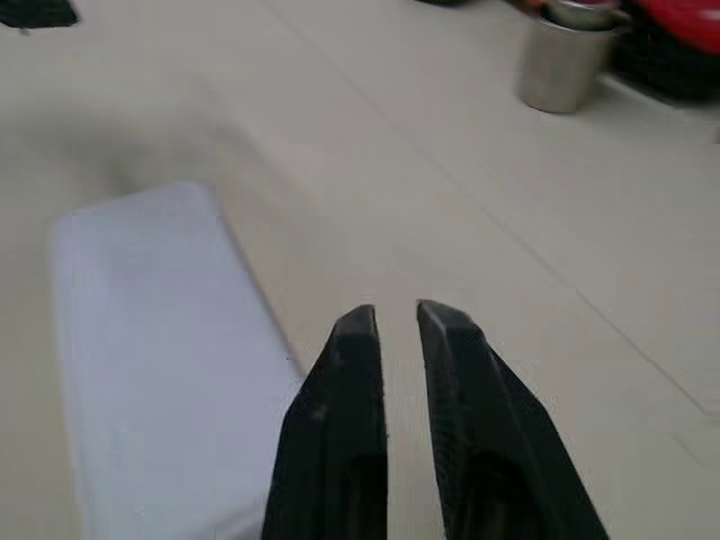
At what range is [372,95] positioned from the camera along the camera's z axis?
1.313 feet

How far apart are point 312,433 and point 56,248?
0.271 metres

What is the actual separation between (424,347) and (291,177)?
248mm

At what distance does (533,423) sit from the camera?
6.5 centimetres

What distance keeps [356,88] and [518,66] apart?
0.173 meters

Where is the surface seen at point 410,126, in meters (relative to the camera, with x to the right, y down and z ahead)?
(0.046, -0.119, 0.370)

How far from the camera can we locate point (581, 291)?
0.863 feet

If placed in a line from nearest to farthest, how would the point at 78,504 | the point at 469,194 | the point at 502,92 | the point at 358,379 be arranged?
the point at 358,379
the point at 78,504
the point at 469,194
the point at 502,92

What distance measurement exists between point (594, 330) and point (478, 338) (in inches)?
8.04

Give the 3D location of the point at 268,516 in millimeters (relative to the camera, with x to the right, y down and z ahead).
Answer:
(-11, 32, 57)

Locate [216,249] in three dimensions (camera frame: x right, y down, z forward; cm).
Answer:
(-8.2, -1.2, 26.2)

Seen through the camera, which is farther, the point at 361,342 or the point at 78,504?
the point at 78,504

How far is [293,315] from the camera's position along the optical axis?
23.6 cm

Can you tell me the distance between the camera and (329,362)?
0.073 metres

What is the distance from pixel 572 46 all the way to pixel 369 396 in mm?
384

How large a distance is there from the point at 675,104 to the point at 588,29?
0.443 feet

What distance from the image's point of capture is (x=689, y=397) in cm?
22.2

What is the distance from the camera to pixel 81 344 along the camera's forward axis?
0.737 ft

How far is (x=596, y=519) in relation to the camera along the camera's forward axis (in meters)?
0.056

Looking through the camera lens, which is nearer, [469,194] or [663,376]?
[663,376]

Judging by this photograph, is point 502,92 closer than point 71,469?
No

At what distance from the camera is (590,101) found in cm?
40.6

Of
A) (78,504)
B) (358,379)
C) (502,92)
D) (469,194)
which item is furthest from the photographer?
(502,92)
